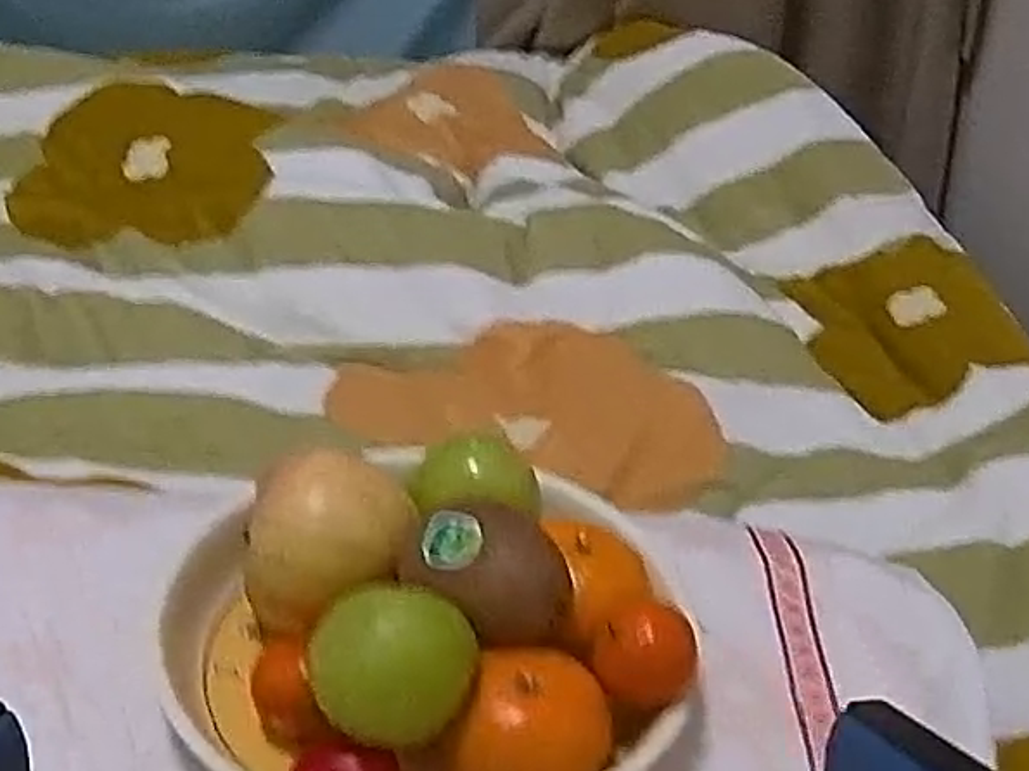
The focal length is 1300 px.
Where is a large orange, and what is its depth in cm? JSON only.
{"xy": [531, 725], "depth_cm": 40.9}
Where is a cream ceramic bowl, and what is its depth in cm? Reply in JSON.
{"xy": [210, 730], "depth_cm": 43.9}
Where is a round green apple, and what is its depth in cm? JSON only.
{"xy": [395, 666], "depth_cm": 40.2}
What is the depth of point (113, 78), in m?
1.264
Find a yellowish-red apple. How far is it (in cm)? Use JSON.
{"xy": [324, 535], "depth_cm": 45.7}
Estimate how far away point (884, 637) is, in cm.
49.9
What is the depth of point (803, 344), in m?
1.005
